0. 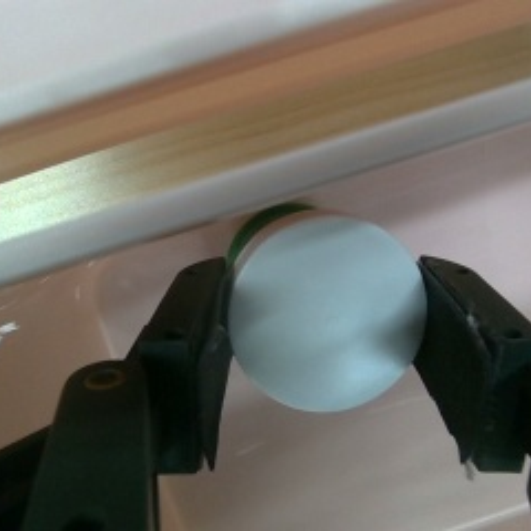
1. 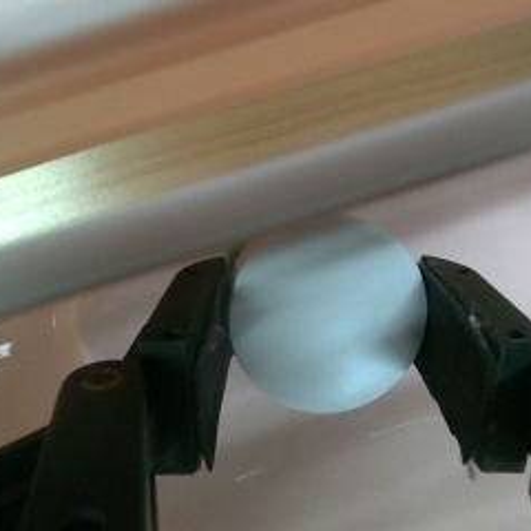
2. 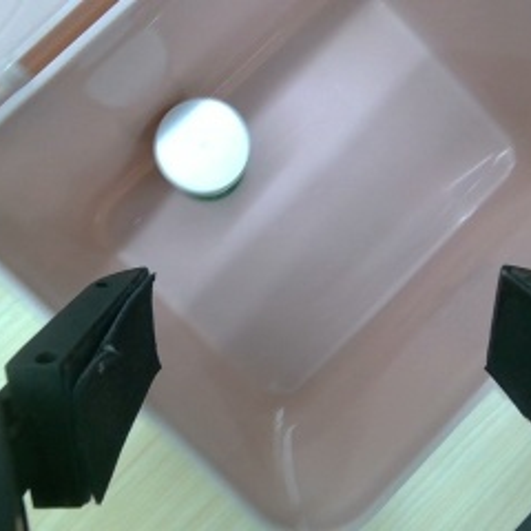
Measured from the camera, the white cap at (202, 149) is 20cm away.
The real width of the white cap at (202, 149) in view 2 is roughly 4cm.
